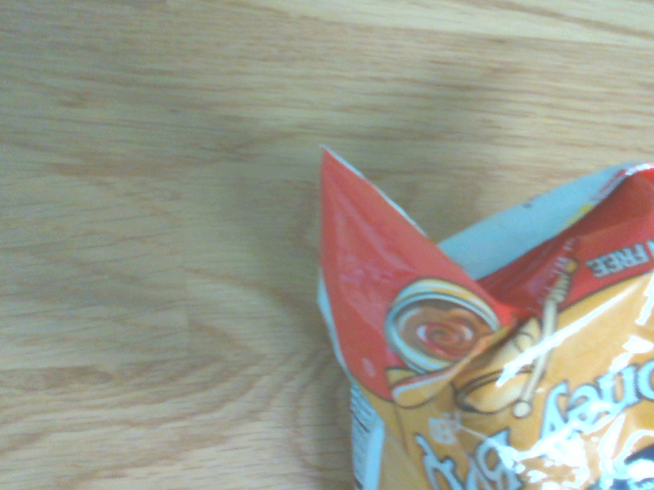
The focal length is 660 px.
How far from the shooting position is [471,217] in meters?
0.197

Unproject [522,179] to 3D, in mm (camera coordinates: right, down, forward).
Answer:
(59, -20, 203)

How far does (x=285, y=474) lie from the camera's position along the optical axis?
18.3cm

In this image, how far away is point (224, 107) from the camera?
17.9cm

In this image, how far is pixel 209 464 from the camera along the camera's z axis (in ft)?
0.579

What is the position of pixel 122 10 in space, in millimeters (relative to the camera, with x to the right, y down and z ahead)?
(-53, -61, 173)

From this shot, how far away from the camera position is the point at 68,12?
17.0 cm

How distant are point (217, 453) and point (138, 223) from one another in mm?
64

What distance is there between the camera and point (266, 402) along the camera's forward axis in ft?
0.594

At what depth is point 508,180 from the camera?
0.201 meters

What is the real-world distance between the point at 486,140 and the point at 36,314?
133 mm

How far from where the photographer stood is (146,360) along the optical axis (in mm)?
172

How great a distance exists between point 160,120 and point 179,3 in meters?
0.032

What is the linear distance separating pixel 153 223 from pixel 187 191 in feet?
0.040

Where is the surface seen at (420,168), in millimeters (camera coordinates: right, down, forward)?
(27, -22, 194)

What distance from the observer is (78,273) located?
16.8 cm

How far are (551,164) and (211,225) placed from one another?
0.346 feet

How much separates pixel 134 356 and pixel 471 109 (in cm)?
11.9
